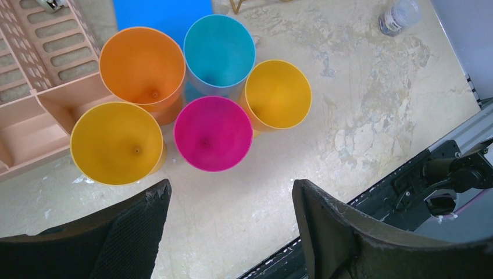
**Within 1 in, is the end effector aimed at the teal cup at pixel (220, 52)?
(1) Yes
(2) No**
2

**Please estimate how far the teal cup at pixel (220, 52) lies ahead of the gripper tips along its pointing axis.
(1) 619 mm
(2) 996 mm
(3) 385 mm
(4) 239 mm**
4

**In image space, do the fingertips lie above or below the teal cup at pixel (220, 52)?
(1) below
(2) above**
1

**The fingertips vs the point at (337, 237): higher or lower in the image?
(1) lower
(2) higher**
2

